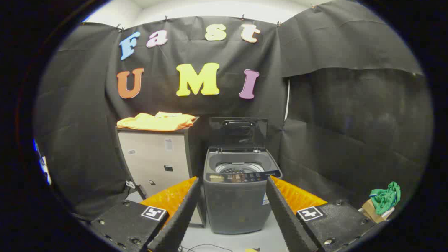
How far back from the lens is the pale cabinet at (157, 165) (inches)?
22.1in
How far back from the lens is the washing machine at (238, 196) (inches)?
21.3in
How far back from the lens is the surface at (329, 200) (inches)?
21.6in
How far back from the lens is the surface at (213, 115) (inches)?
44.9in
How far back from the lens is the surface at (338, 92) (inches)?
21.1in
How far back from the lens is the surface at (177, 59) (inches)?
38.2in
